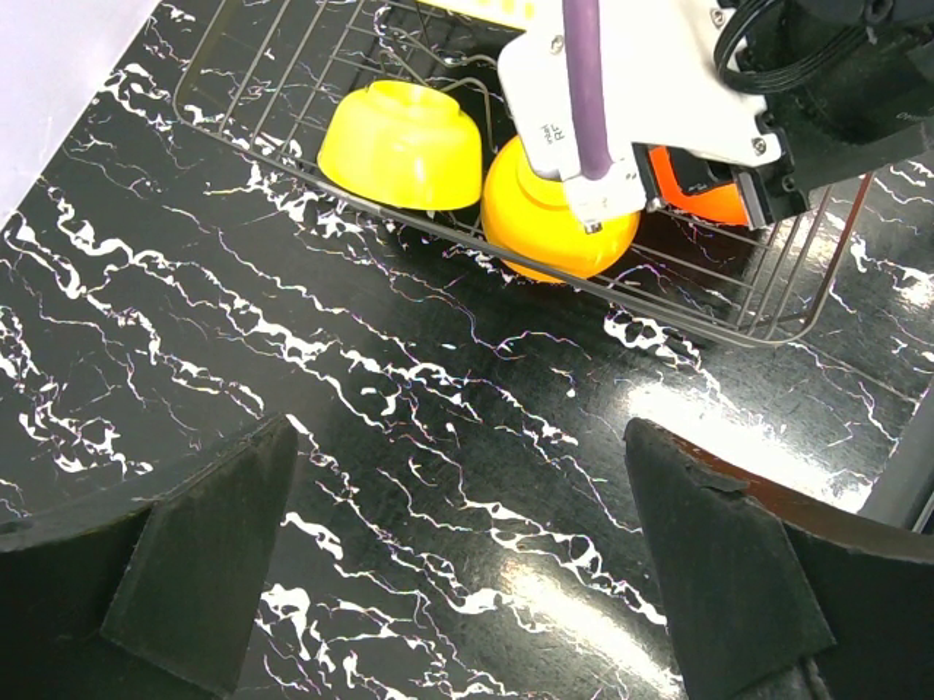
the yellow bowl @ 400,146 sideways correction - left 1.6in
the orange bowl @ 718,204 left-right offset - right 6.0in
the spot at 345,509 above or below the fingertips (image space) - below
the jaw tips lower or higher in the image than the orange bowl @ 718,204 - lower
